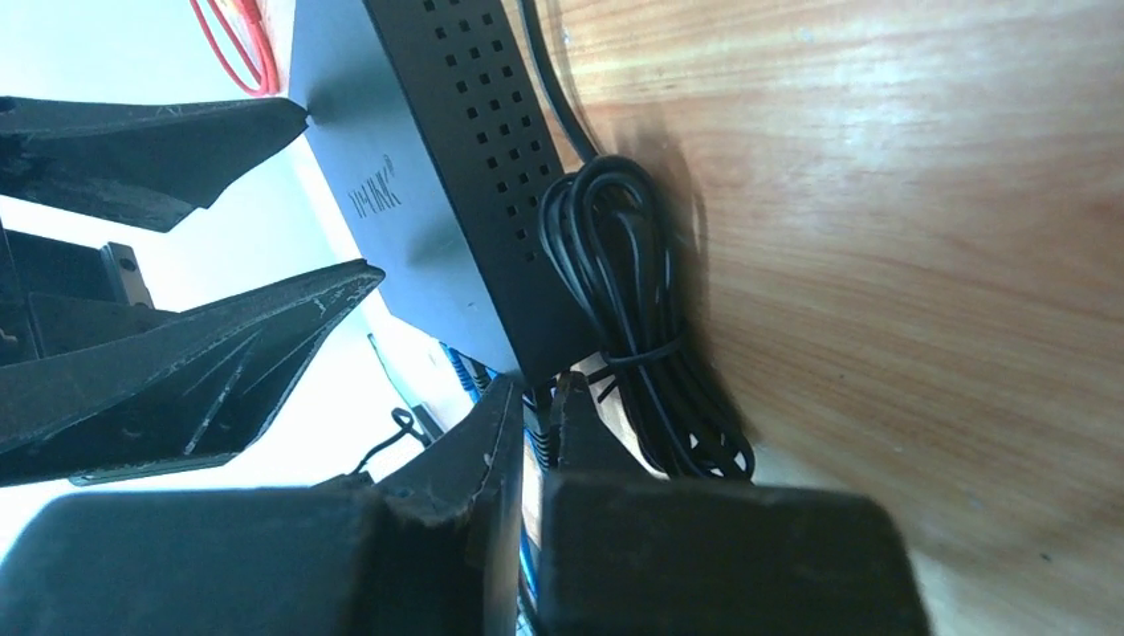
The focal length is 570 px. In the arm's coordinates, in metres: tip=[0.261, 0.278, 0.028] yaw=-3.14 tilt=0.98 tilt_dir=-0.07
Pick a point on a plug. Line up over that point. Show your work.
Plug: at (537, 415)
Spot straight below the gripper: (583, 356)
Gap right in the picture: about 0.026 m, ignoring height (the point only appears left of the landing spot because of the viewpoint)
Gap up in the picture: about 0.030 m, ignoring height (the point only appears below the landing spot because of the viewpoint)
Picture right, in the arm's axes = (cos(yaw), sin(yaw)) = (cos(-3.14), sin(-3.14)) = (-1.000, -0.002)
Picture up, in the arm's axes = (-sin(yaw), cos(yaw)) = (0.002, -1.000)
Move = gap right * picture right + gap up * picture up = 0.026 * (-1.000, -0.002) + 0.030 * (0.002, -1.000) = (-0.026, -0.030) m
New position = tip + move = (0.261, 0.278) + (-0.026, -0.030) = (0.235, 0.248) m
Length of the move = sqrt((-0.026)^2 + (-0.030)^2) = 0.040 m
Lined up already (within 0.02 m)? 0.040 >= 0.02, so no
